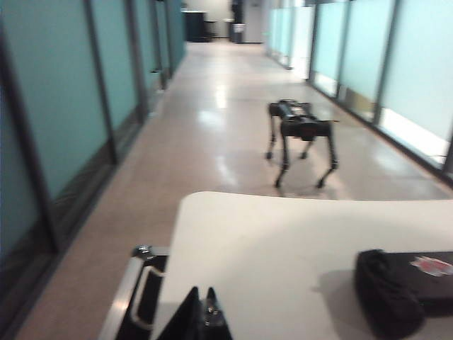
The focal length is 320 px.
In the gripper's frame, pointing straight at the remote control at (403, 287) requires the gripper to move down.
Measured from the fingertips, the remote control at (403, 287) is 0.346 m away.
